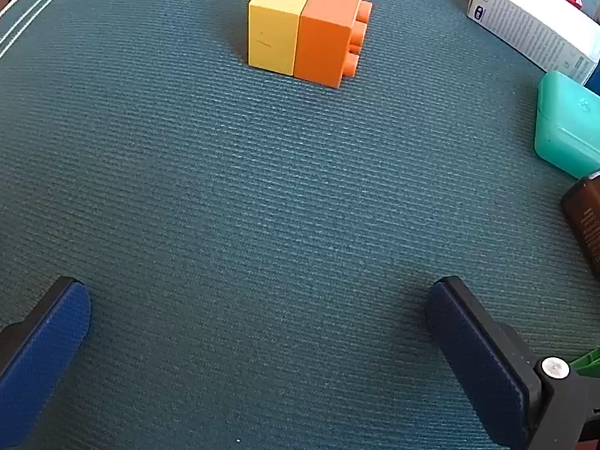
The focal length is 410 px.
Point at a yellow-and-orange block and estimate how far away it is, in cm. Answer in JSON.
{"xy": [308, 22], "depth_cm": 14.0}
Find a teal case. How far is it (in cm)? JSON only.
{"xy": [572, 137], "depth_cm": 12.3}
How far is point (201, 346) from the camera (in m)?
0.103
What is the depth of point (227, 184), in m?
0.133
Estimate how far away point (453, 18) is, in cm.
18.8
